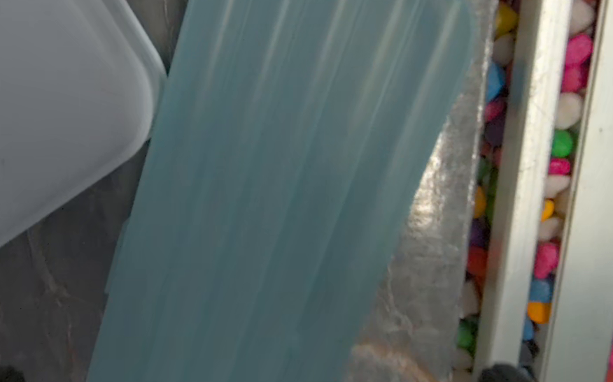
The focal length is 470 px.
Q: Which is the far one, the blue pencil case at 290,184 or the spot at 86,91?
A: the blue pencil case at 290,184
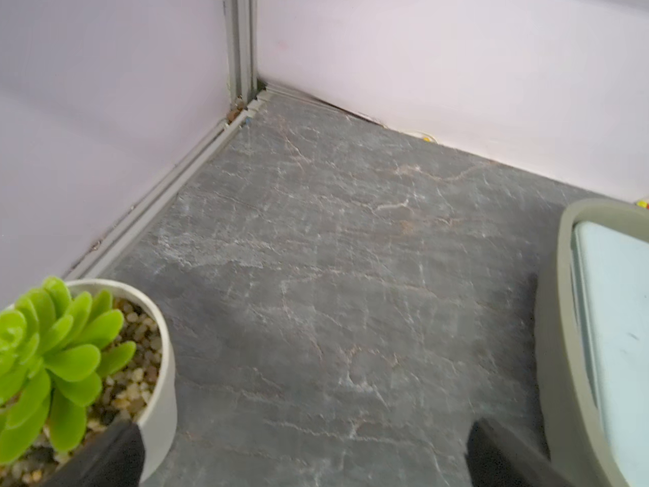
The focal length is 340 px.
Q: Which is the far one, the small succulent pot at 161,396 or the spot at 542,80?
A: the spot at 542,80
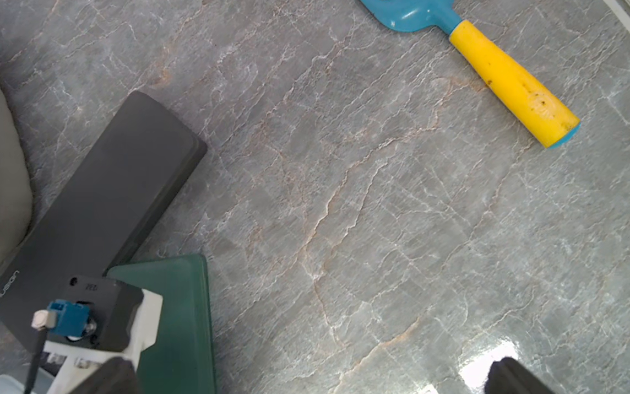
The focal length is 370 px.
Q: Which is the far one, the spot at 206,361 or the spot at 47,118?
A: the spot at 47,118
